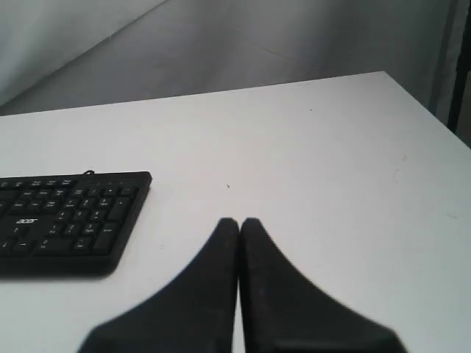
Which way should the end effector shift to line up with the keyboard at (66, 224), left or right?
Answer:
Left, judging by the image.
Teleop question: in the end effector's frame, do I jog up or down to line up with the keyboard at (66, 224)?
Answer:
Shift down.
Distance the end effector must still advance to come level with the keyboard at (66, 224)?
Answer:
9.0 inches along the approach axis.
